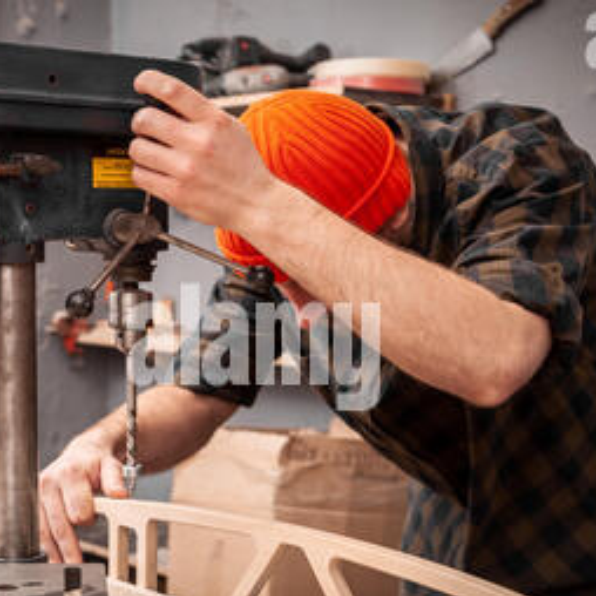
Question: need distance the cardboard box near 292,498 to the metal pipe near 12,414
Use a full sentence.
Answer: Between the cardboard box near 292,498 and the metal pipe near 12,414, the distance is 153 centimeters.

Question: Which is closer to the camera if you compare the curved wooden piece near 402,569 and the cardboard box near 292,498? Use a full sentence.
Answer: For the curved wooden piece near 402,569 versus the cardboard box near 292,498, closer to the camera is the curved wooden piece.

